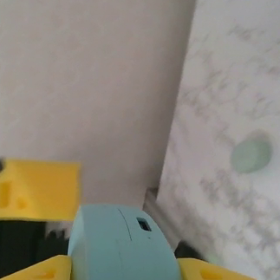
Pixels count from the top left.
The actual distance between the spot at pixel (192, 9) and the pale green earbud @ (251, 152) is close to 430 mm.
The distance from the camera to the pale green earbud @ (251, 152) comes out to 462 mm.
Straight-line distance, the spot at pixel (238, 185) to the spot at pixel (2, 170): 424 mm.
